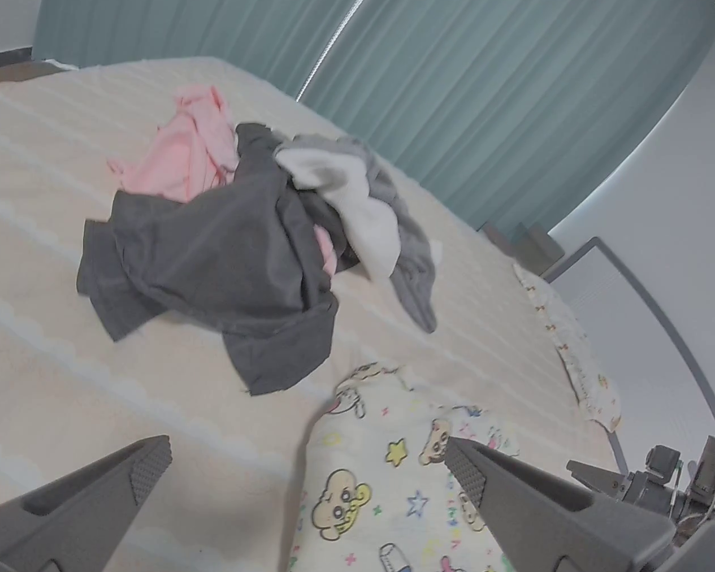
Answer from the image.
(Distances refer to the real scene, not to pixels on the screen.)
The estimated distance from pixel (x=304, y=464) to pixel (x=431, y=473) is 4 inches.
The actual distance between pixel (x=373, y=220) and pixel (x=357, y=277) is close to 3 inches.
Of pixel (x=373, y=220) and pixel (x=431, y=473), the camera is closer to pixel (x=431, y=473).
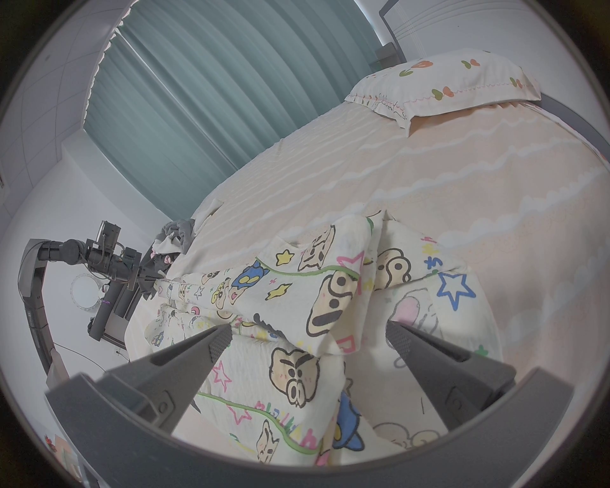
The estimated distance from pixel (x=243, y=190) to pixel (x=390, y=304) is 24 inches.
The actual distance between pixel (x=242, y=121) and pixel (x=414, y=234) is close to 64 inches.
Of pixel (x=414, y=234) and pixel (x=290, y=123), the camera is closer to pixel (x=414, y=234).
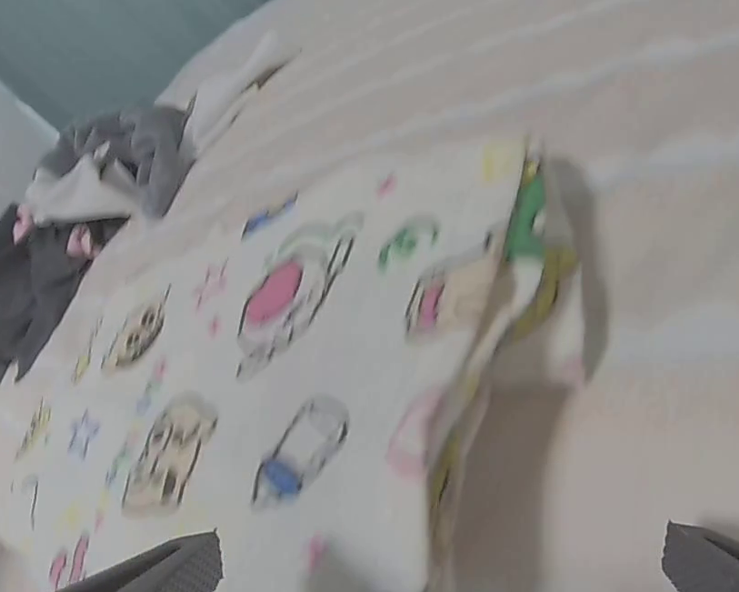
The estimated distance from pixel (x=251, y=537) to pixel (x=664, y=313) is 5 inches.
The actual distance between pixel (x=37, y=343) and pixel (x=609, y=486) is close to 25 inches.
Of pixel (x=609, y=486) and pixel (x=609, y=191), the camera is closer to pixel (x=609, y=486).
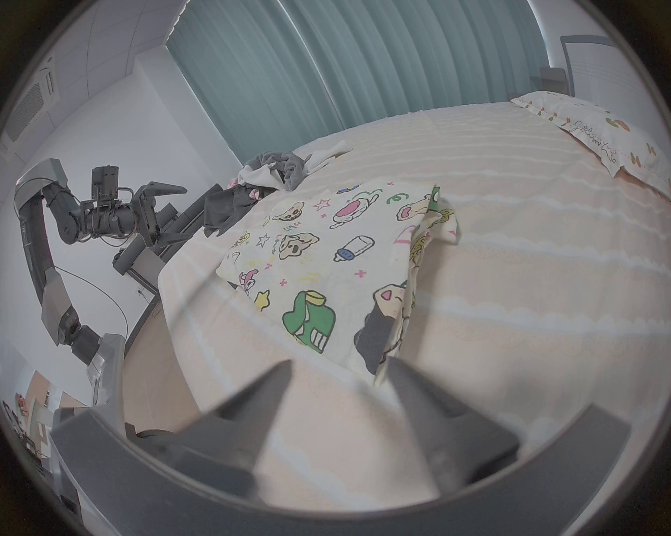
The estimated distance from pixel (x=233, y=155) to pixel (x=467, y=163) is 111 inches.
The actual distance between pixel (x=274, y=346) and pixel (x=334, y=148) is close to 25 inches.
Of pixel (x=273, y=298) and pixel (x=467, y=163), the camera is closer to pixel (x=273, y=298).
